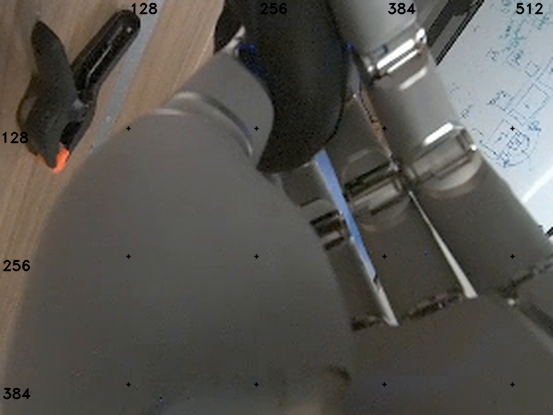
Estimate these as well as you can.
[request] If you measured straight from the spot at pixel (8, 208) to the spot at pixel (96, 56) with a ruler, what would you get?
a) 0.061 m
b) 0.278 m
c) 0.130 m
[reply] c)
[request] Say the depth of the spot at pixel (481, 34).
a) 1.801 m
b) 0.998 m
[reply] a)
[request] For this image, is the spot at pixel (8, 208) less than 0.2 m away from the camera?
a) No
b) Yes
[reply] a)
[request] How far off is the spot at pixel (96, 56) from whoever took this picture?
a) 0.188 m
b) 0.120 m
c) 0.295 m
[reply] c)
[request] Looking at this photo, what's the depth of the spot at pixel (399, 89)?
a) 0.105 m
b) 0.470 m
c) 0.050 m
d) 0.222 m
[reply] a)
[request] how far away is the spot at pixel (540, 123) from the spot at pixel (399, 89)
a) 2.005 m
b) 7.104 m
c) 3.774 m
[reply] a)
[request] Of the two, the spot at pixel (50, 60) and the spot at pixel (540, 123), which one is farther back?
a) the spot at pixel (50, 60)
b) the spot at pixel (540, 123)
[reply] b)
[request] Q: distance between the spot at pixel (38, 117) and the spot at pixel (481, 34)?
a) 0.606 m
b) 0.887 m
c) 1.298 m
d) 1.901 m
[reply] d)
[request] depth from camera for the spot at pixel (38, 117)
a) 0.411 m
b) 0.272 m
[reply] b)
